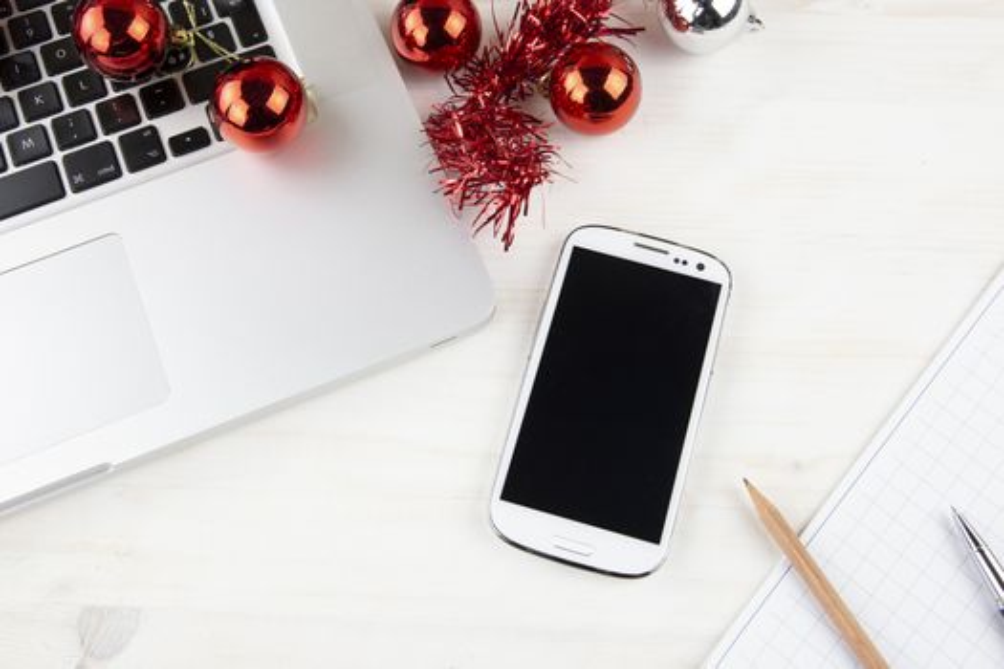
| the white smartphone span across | 72 mm. |
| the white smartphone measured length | 137 mm. |
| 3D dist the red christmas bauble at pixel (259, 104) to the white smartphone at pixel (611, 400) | 186 mm. |
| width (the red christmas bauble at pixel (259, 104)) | 38 mm. |
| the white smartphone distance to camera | 633 mm. |
